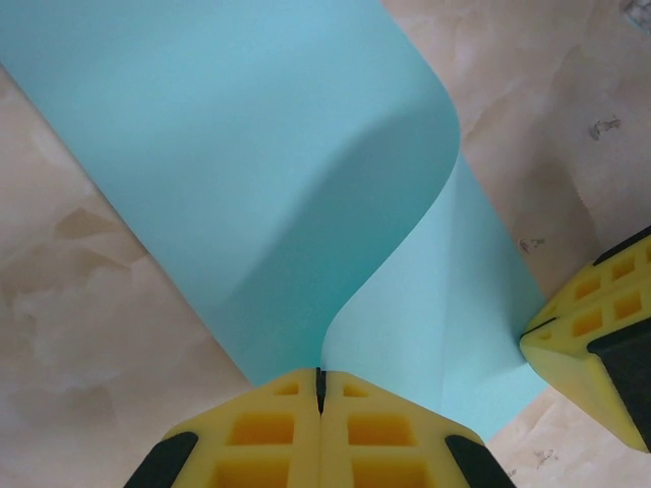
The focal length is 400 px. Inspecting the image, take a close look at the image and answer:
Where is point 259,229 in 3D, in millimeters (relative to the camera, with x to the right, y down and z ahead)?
(-17, -5, 118)

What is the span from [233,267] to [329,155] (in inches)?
1.74

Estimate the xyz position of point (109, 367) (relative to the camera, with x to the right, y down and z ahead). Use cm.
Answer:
(-5.8, 3.3, 11.0)

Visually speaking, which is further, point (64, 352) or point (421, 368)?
point (421, 368)

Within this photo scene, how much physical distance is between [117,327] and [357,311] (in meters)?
0.069

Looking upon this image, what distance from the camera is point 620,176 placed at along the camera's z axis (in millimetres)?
151

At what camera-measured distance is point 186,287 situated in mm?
114

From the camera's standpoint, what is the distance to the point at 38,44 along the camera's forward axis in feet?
0.331

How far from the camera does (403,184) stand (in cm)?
12.8

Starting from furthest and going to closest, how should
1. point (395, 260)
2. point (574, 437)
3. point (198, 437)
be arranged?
point (574, 437) > point (395, 260) > point (198, 437)

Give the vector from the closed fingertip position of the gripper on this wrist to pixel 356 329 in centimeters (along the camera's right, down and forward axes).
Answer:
(1.1, -0.8, 3.2)

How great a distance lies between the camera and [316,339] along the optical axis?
0.407 feet

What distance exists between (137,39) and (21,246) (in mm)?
63

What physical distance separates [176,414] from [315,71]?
0.356 feet

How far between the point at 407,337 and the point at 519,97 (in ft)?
0.299

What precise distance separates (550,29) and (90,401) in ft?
0.621

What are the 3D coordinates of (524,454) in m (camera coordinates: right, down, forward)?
(0.077, 0.077, 0.147)

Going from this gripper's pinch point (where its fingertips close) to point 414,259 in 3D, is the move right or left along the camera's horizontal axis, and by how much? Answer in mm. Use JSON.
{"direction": "right", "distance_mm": 30}

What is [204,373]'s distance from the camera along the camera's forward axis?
0.116m

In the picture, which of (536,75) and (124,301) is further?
(536,75)

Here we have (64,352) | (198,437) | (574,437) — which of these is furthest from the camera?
(574,437)

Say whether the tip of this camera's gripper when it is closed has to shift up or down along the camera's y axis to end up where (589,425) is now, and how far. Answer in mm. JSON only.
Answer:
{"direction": "down", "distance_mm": 35}

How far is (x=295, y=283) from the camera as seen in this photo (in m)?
0.121

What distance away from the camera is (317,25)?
0.388ft

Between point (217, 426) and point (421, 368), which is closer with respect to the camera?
point (217, 426)

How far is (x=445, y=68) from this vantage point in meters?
0.130

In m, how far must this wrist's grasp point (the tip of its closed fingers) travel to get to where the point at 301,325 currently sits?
0.031
